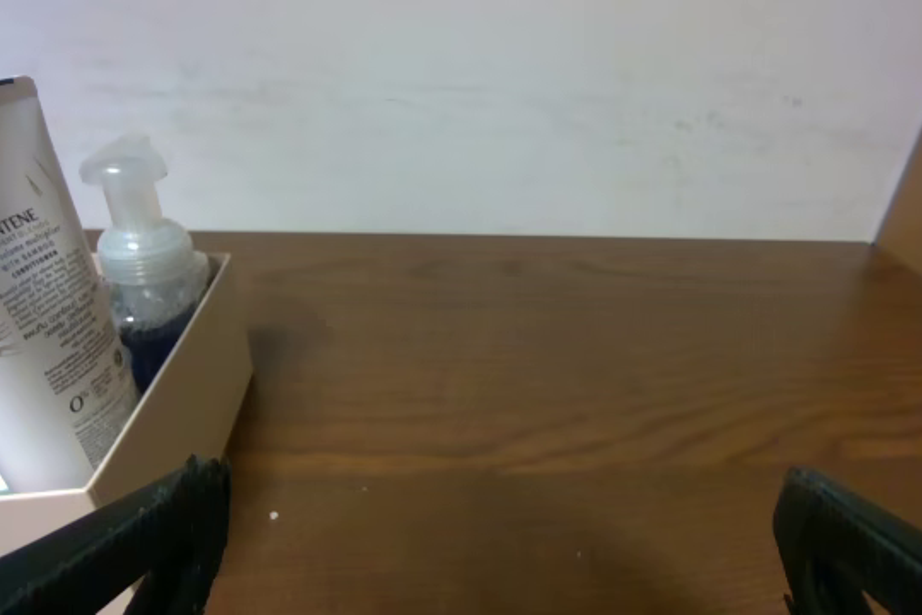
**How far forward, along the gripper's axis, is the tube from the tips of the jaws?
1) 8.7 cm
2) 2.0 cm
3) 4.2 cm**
1)

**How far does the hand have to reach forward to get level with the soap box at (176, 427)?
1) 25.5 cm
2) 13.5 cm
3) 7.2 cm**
2)

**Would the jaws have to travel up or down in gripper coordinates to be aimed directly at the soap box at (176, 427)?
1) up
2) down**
2)

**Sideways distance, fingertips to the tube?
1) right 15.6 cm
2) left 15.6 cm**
2)

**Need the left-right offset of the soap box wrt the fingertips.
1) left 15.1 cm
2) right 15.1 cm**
1)

